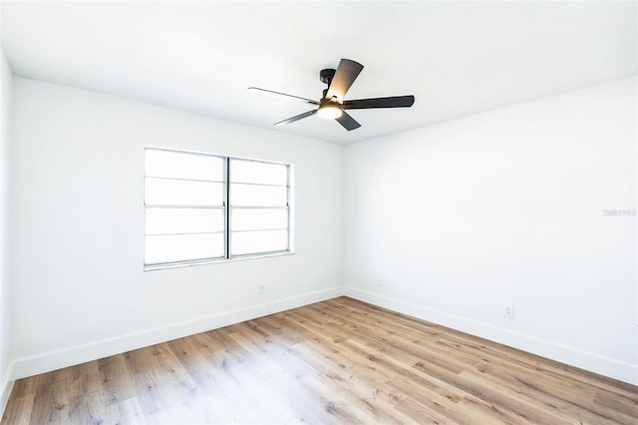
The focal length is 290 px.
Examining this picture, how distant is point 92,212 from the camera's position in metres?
2.76

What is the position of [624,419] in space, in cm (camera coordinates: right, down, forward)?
(209, 142, 196)

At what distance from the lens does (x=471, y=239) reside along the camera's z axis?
3.41 meters

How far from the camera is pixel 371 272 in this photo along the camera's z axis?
14.8 feet

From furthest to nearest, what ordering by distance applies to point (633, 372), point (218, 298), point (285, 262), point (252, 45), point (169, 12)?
point (285, 262), point (218, 298), point (633, 372), point (252, 45), point (169, 12)

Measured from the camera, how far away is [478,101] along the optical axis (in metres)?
2.94

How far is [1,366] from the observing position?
205 centimetres

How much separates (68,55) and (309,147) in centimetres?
292

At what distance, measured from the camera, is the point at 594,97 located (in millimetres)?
2594

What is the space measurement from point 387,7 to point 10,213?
3232 millimetres

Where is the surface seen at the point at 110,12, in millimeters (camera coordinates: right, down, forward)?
(-1212, -1160, 1661)

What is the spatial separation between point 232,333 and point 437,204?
300cm

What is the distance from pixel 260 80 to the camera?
251cm

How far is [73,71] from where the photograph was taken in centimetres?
235

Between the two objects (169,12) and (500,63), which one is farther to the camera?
(500,63)

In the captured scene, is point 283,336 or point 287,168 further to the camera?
point 287,168

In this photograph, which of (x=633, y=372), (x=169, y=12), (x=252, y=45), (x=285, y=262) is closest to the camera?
(x=169, y=12)

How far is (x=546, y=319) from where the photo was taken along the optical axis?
283 cm

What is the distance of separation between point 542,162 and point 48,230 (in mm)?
4721

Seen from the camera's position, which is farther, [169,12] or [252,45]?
[252,45]

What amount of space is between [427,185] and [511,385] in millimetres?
2333

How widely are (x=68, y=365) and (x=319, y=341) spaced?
7.71 ft

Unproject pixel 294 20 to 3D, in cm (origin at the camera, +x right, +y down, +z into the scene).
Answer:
(-15, -116, 172)
